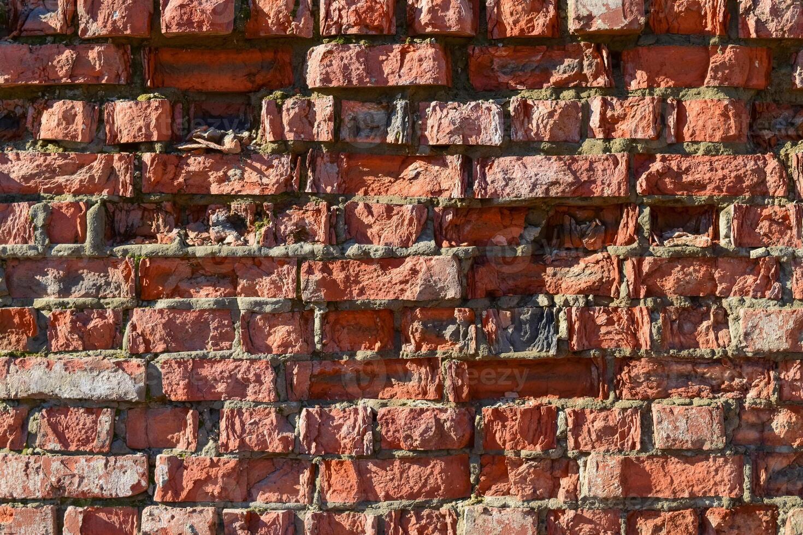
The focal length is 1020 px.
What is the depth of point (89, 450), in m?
1.596
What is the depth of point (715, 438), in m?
1.585
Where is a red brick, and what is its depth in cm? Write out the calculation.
Pixel: (387, 174)
Opposite edges: (308, 172), (467, 177)
Apparent size = √((467 − 308)² + (177 − 172)²) = 159 px
Real size ≈ 25.1 cm
Depth = focal length × real size / apparent size = 1020 × 25.1 / 159 = 161.0 cm
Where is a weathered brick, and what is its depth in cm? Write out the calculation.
Pixel: (663, 476)
Opposite edges: (584, 476), (742, 476)
Apparent size = 742 − 584 = 158 px
Real size ≈ 24.6 cm
Depth = focal length × real size / apparent size = 1020 × 24.6 / 158 = 158.8 cm
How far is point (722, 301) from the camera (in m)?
1.600
